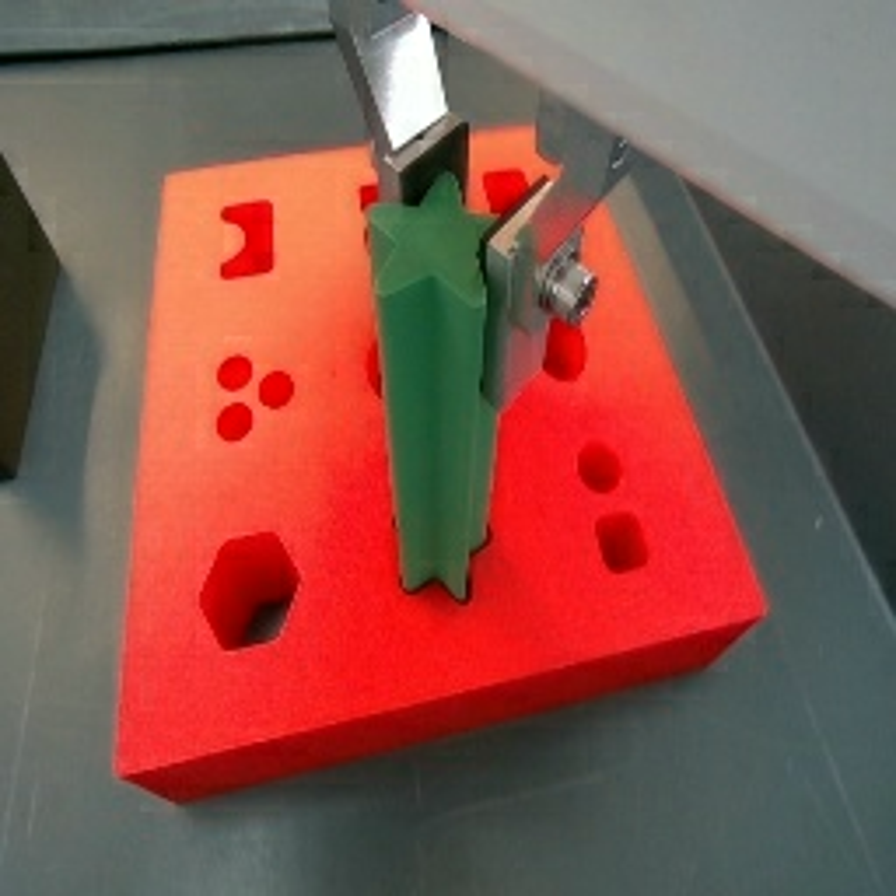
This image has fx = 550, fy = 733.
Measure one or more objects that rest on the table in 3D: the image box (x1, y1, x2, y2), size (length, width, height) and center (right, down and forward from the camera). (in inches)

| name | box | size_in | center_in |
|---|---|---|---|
| red block with holes | [116, 150, 763, 802] | [8.9, 8.9, 1.9] | [-0.7, -0.6, 10.3] |

